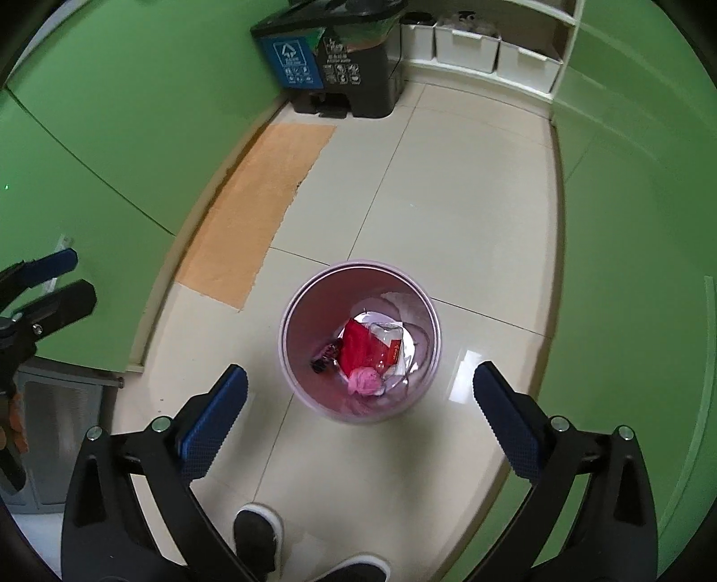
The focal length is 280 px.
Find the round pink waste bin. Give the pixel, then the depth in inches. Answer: (291, 354), 14 in
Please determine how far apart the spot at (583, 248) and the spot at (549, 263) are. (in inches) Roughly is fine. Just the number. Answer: 6
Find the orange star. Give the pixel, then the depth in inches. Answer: not in view
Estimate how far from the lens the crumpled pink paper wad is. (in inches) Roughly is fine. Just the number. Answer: 18
